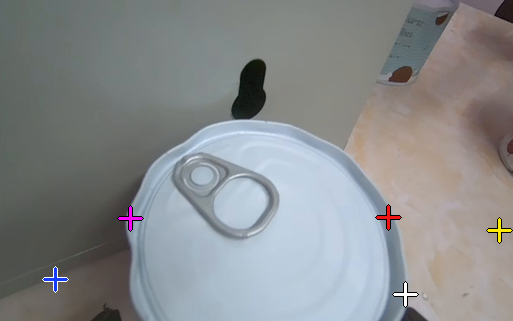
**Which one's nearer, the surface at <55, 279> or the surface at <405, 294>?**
surface at <405, 294>

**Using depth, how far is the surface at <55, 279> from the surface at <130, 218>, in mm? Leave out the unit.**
74

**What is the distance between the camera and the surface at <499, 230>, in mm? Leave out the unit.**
171

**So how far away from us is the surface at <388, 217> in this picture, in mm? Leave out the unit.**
87

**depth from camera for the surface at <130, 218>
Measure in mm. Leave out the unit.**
71

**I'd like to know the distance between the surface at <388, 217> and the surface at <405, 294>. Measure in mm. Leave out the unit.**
21

